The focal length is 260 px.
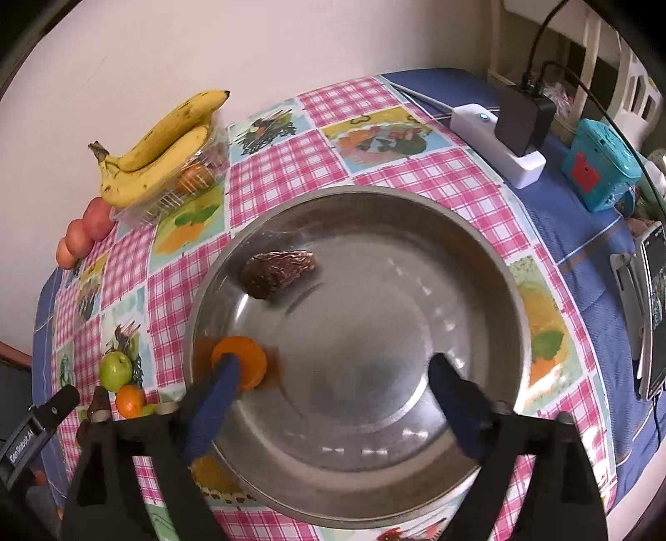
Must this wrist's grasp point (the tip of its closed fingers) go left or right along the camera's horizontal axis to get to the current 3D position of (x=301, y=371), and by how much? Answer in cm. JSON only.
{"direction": "left", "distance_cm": 2.3}

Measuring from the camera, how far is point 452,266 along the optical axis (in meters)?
0.172

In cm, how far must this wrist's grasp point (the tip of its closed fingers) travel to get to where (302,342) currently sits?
6.3

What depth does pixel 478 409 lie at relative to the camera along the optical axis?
0.065m

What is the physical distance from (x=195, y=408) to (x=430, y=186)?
230mm

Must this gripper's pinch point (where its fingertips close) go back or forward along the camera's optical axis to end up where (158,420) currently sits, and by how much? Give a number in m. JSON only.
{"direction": "back", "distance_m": 0.069}

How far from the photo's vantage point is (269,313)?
0.200 metres

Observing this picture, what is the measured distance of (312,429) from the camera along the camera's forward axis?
0.161 metres

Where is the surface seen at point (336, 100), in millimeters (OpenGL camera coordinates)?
(7, 270, -302)

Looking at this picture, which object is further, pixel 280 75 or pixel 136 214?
pixel 280 75

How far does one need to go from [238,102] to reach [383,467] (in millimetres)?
494

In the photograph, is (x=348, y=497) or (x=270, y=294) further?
(x=270, y=294)

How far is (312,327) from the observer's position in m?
0.190

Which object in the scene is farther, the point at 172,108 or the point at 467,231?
the point at 172,108

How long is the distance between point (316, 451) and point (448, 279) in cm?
15.7

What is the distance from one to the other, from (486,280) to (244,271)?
0.572ft

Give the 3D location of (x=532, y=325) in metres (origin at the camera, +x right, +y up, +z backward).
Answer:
(0.155, -0.031, -0.151)

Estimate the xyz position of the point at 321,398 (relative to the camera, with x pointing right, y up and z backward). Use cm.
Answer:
(-0.7, -8.0, -16.9)

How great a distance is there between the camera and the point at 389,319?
0.179 metres

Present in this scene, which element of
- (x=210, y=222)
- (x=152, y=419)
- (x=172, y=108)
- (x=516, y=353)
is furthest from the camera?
(x=172, y=108)

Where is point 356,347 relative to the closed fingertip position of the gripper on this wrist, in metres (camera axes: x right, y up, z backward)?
(0.017, -0.008, -0.049)

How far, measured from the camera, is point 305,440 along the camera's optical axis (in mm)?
158

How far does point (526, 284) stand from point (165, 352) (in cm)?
33.5

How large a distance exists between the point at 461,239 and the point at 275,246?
14.2cm

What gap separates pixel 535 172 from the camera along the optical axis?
0.179 meters

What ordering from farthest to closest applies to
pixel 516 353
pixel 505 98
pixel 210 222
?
1. pixel 210 222
2. pixel 505 98
3. pixel 516 353

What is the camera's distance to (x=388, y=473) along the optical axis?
0.448 feet
